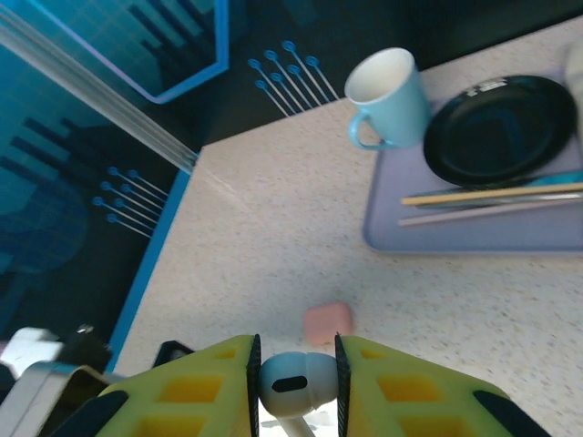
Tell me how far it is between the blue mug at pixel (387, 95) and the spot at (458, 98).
about 10.8 centimetres
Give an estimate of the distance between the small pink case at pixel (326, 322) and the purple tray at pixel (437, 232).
about 15.8 centimetres
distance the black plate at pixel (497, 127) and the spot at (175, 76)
about 54.7 centimetres
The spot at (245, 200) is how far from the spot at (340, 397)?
about 57.0 centimetres
